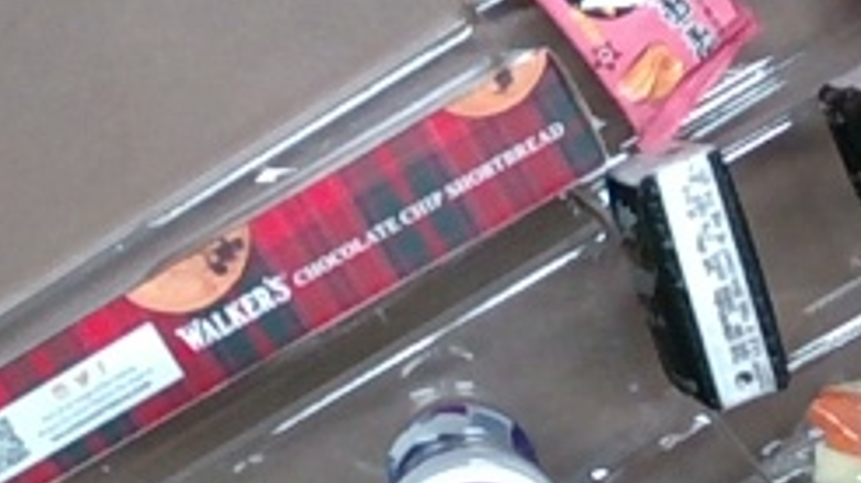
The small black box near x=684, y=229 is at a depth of 38.2 centimetres.
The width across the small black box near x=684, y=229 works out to 3.4 centimetres.
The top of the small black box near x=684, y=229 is 14.2 centimetres above the table.
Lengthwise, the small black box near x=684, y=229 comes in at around 7.6 centimetres.
